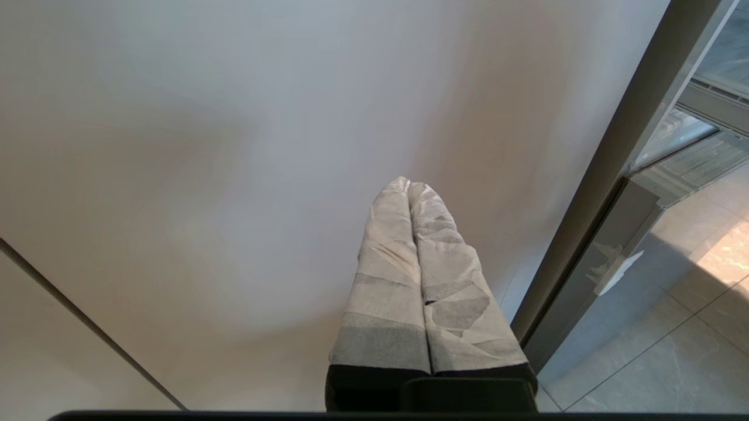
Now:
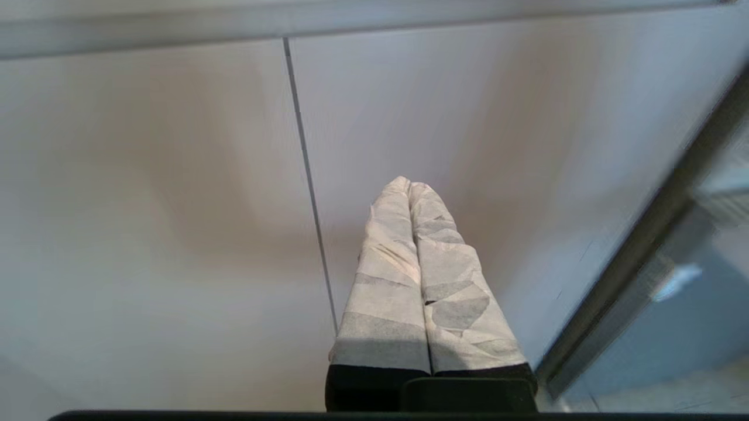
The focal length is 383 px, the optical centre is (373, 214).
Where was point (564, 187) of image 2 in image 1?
[486, 193]
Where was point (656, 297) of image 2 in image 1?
[601, 291]
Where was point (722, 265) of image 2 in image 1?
[660, 242]
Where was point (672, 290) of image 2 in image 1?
[614, 281]
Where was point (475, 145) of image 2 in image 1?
[355, 164]
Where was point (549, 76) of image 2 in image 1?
[443, 42]
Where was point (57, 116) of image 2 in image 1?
out of view
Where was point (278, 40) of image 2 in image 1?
out of view
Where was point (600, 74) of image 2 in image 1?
[512, 30]
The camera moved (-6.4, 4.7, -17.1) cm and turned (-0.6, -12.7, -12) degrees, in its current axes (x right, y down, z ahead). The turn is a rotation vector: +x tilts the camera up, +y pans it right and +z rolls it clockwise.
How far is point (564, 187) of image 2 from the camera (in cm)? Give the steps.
In image 1: (486, 193)
Lens distortion: small
With the camera's turn undone = (486, 193) rotated by (0.6, 12.7, 12) degrees = (589, 223)
Disparity in y = 223 - 187 = 36 px
Pixels from centre = 223 - 214 = 9 px
Depth = (focal length × move down - pixels from centre × move ahead) / disparity = (383 × 4.7 - 9 × (-17.1)) / 36 = (1800.1 - (-153.9)) / 36 = 1954 / 36 = 54.3 cm
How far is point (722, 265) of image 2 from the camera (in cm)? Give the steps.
In image 1: (660, 242)
Lens distortion: small
With the camera's turn undone = (660, 242) rotated by (0.6, 12.7, 12) degrees = (805, 327)
Disparity in x = 805 - 722 = 83 px
Pixels from centre = 805 - 373 = 432 px
Depth = (focal length × move right - pixels from centre × move ahead) / disparity = (383 × (-6.4) - 432 × (-17.1)) / 83 = (-2451.2 - (-7387.2)) / 83 = 4936 / 83 = 59.5 cm
